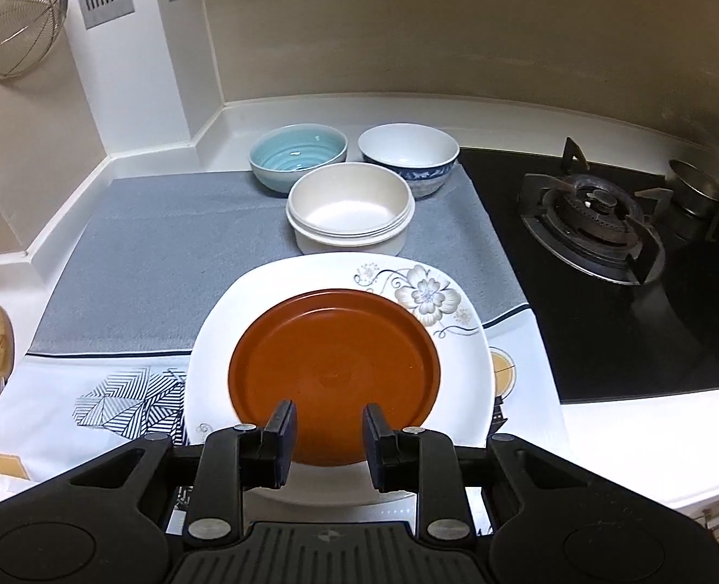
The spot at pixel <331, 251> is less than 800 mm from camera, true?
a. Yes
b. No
a

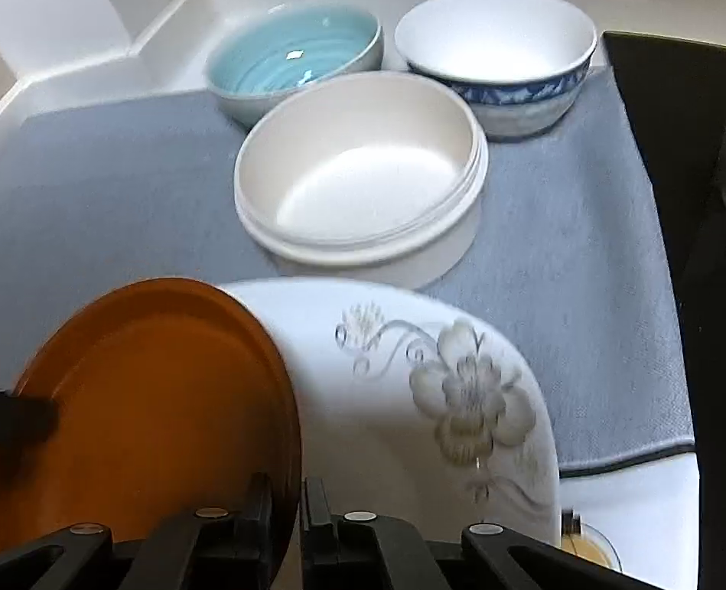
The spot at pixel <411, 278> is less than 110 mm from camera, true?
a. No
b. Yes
a

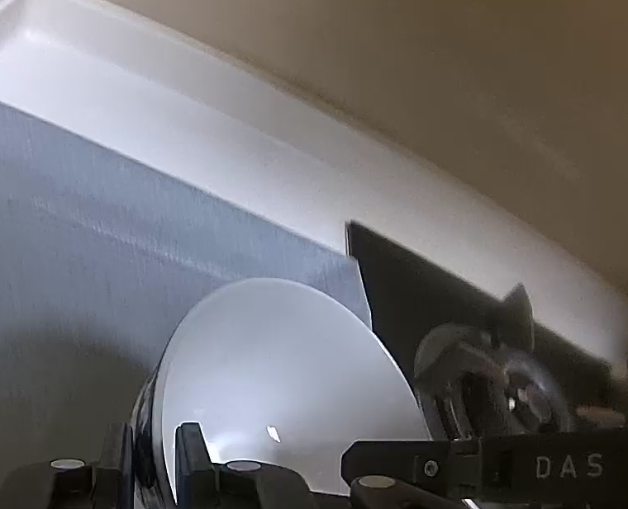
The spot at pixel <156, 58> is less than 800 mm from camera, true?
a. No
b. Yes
b

